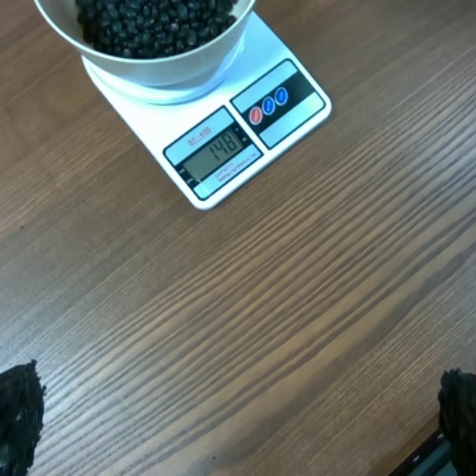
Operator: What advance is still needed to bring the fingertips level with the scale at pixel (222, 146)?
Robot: Approx. 29.2 cm.
